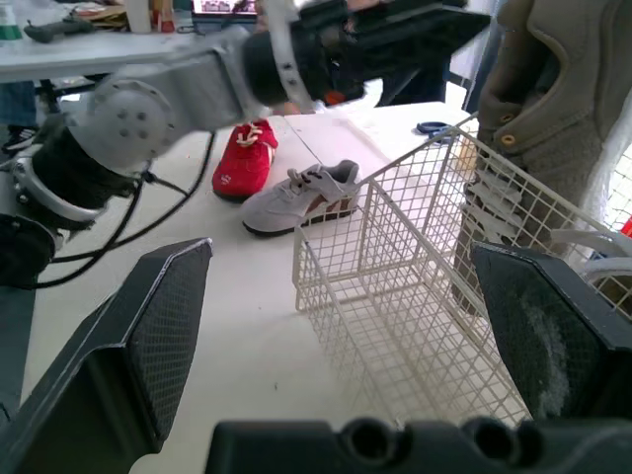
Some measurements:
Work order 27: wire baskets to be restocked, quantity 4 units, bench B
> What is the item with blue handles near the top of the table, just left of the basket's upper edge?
A pair of scissors, it looks like
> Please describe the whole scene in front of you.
A white table holds a red shoe, a grey sneaker and a white wire basket, with brown footwear at the right. A robot arm with grey and black sections reaches in from the left, and my two dark gripper fingers frame the view. Behind it is another white table with assorted items and a lit screen.
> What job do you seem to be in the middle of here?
It looks like I'm sorting footwear on a table, perhaps moving it into or out of a wire basket.
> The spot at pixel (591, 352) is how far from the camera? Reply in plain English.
The spot at pixel (591, 352) lies at roughly 6.0 cm from the camera.
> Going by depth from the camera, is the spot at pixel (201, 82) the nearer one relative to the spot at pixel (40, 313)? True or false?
true
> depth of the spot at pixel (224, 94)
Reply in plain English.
The z-distance from the camera to the spot at pixel (224, 94) is 23.7 cm.
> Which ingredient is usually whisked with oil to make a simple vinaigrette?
Vinegar
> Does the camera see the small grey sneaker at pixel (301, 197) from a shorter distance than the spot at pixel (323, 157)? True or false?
true
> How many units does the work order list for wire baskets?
The work order lists 4 units.
